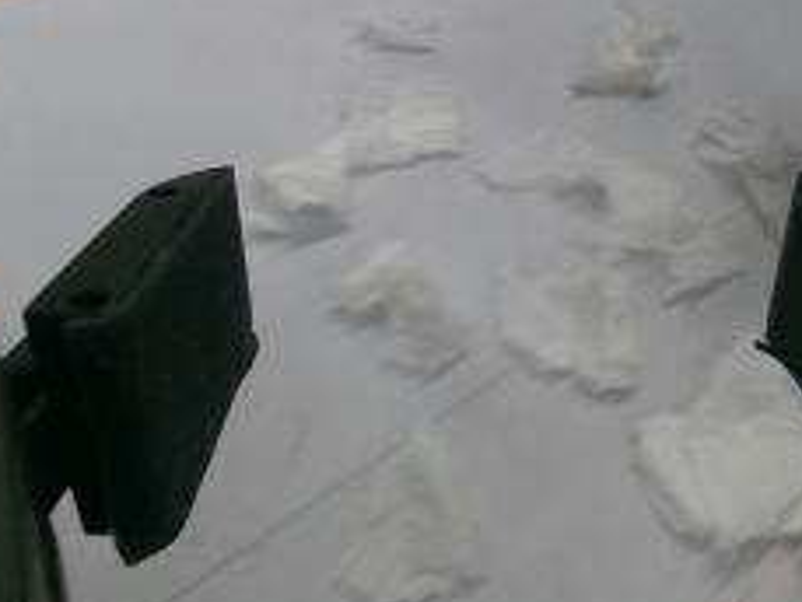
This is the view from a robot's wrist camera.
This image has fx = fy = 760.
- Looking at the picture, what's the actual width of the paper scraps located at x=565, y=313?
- Approximately 4.5 cm
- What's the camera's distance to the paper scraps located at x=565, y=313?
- Approximately 25.7 cm
